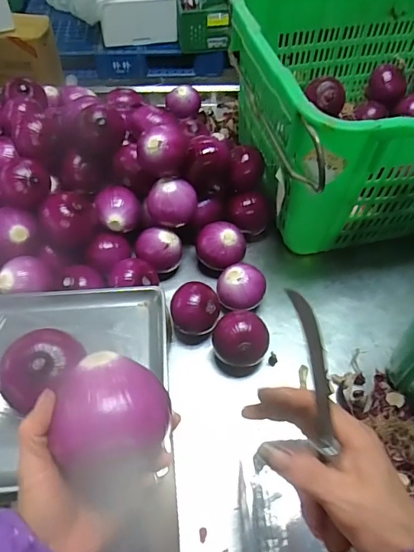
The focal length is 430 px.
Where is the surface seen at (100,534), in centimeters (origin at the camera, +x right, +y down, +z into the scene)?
(-7.7, 18.7, 30.8)

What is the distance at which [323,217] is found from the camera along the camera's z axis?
25.89 inches

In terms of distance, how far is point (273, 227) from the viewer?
769 mm

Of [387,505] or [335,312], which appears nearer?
[387,505]

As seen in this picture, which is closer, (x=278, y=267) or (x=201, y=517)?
(x=201, y=517)

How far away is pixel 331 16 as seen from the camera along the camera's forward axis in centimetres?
77.9

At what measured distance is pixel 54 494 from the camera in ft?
0.97

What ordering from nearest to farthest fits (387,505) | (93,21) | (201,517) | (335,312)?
1. (387,505)
2. (201,517)
3. (335,312)
4. (93,21)

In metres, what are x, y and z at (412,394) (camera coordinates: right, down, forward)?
(0.276, 0.158, 0.573)

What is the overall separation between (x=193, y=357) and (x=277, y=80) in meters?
0.41

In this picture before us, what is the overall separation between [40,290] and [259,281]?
12.78 inches

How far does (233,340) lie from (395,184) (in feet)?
1.07

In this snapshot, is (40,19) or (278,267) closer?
(278,267)

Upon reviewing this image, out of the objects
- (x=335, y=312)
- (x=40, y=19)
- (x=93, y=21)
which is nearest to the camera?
(x=335, y=312)

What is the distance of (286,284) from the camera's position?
0.73m

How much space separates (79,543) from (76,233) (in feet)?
1.43

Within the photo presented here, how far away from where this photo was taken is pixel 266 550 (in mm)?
443

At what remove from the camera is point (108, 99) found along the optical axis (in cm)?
88.9

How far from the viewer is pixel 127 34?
2.06 m

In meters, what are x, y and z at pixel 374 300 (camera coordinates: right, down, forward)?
(0.280, 0.040, 0.713)

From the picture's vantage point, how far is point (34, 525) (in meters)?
0.28

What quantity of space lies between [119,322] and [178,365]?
133mm

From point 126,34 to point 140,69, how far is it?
0.551 ft
